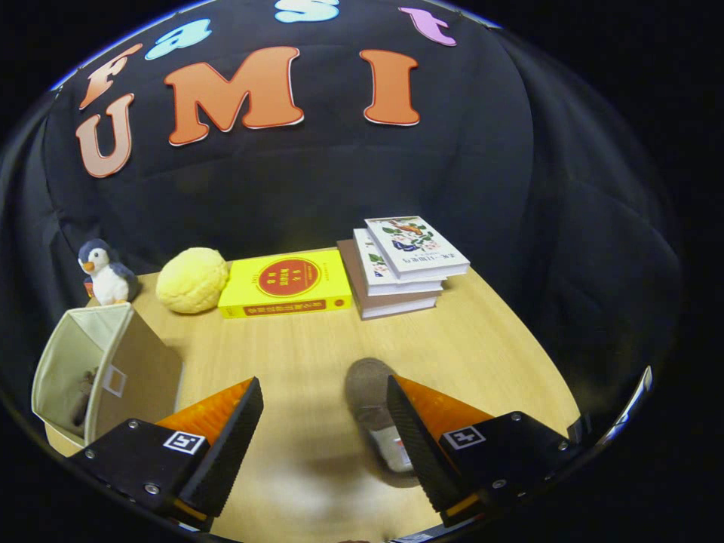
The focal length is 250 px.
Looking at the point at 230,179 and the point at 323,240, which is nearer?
the point at 230,179

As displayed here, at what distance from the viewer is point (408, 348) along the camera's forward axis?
0.381 meters

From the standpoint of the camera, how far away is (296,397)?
0.295 m

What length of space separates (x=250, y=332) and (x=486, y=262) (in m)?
0.819

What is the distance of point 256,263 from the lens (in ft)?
1.715

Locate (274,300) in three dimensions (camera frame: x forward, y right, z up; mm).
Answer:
(420, -155, -60)

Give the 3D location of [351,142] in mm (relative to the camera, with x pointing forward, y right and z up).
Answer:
(544, -14, 370)

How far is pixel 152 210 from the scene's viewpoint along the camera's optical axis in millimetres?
507

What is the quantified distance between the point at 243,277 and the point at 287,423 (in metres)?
0.347

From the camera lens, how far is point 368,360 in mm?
309

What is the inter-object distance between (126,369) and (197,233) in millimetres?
536

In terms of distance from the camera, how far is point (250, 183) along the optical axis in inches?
21.58

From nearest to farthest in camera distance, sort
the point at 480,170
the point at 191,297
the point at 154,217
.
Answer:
the point at 191,297, the point at 154,217, the point at 480,170

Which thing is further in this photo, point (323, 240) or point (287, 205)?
point (323, 240)

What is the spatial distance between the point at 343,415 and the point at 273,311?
25.1cm

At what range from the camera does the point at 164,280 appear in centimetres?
35.0

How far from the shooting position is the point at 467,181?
0.664m
